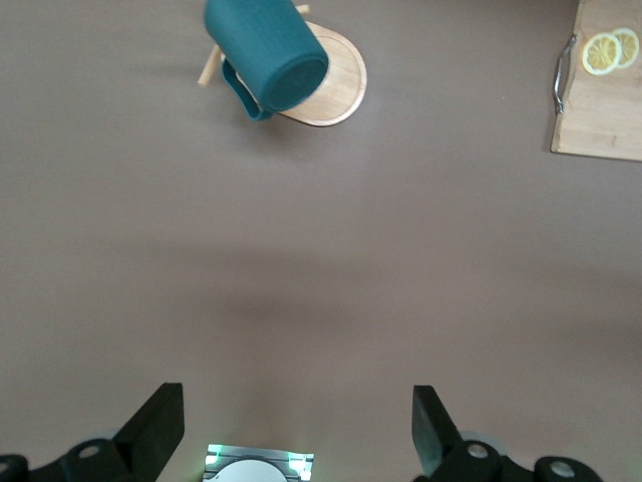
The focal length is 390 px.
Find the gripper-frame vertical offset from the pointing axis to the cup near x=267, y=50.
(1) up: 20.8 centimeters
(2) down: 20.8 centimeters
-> (1) up: 20.8 centimeters
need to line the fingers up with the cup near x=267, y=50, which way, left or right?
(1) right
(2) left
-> (2) left
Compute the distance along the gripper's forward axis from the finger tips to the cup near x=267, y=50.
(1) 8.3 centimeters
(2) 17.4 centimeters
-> (2) 17.4 centimeters
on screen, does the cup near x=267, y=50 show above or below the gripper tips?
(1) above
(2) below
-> (1) above
